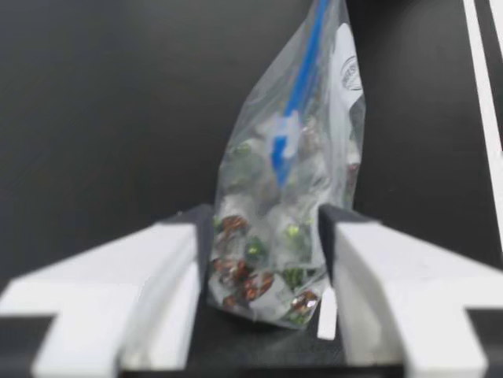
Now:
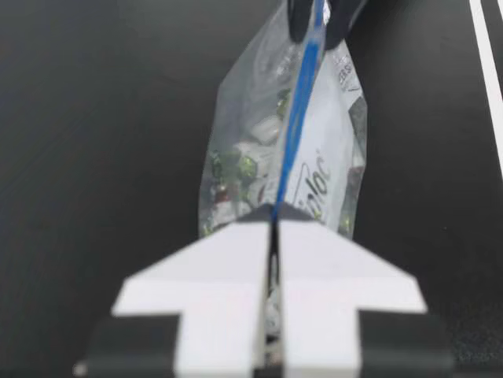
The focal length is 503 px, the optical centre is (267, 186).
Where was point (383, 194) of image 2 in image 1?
[378, 191]
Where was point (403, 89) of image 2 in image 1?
[400, 94]
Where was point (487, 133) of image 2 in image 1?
[478, 138]
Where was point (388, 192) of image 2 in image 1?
[383, 189]
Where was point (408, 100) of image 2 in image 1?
[404, 104]
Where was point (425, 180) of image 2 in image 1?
[418, 180]
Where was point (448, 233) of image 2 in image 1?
[438, 229]
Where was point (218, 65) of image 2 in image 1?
[225, 65]
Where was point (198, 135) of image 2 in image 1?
[205, 130]
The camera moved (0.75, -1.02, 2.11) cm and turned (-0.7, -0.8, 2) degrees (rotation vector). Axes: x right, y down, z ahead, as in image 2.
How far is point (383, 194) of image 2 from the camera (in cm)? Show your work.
In image 1: (378, 191)
Lens distortion: small
Without the rotation = (378, 191) rotated by (0.7, 0.8, -2) degrees = (385, 181)
Shift in y = 181 − 194 = -13 px
Pixels from centre = 181 − 186 = -5 px
Depth = (focal length × move down − pixels from centre × move ahead) ÷ shift = (503 × (-1.02) − (-5) × 2.11) ÷ (-13) = (-513.06 − (-10.55)) ÷ (-13) = -502.51 ÷ (-13) = 38.7 cm
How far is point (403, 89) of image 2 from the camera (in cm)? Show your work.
In image 1: (400, 94)
Lens distortion: small
Without the rotation = (400, 94) rotated by (0.7, 0.8, -2) degrees = (404, 83)
Shift in y = 83 − 89 = -6 px, too small to triangulate
Depth by eye ≈ 45.5 cm
